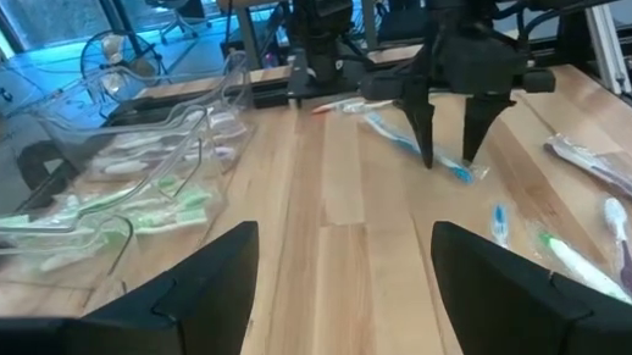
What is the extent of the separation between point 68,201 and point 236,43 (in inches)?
83.79

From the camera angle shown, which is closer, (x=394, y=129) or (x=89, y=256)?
(x=89, y=256)

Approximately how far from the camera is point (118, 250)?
15.89 inches

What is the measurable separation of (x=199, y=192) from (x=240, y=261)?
1.164 feet

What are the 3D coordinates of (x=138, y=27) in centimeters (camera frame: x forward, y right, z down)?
(393.4, -179.2, -151.6)

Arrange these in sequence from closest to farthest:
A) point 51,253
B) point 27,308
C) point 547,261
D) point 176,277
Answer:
point 176,277 < point 547,261 < point 27,308 < point 51,253

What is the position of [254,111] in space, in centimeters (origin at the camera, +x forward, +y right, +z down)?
(61.0, -9.5, -10.2)

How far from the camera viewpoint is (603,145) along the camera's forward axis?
40.2 cm

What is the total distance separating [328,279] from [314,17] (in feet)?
1.207

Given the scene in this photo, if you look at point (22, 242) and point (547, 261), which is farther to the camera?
point (22, 242)

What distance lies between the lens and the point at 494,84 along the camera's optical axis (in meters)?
0.319

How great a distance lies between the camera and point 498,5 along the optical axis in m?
0.338

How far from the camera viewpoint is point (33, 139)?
1.806ft

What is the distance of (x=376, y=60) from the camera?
694 millimetres

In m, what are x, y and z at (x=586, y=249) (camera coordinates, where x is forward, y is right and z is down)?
(0.304, 0.209, 0.056)

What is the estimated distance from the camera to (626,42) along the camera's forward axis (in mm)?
546

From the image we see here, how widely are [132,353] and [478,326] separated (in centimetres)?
6.8

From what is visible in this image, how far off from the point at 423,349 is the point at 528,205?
17.4 centimetres

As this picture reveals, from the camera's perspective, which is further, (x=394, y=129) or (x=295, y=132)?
(x=295, y=132)

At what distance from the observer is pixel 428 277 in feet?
1.017

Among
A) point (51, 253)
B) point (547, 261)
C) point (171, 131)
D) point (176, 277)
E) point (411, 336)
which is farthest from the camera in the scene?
point (171, 131)

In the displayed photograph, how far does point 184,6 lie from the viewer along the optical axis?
3.839 metres

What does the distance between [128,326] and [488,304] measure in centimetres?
6.7
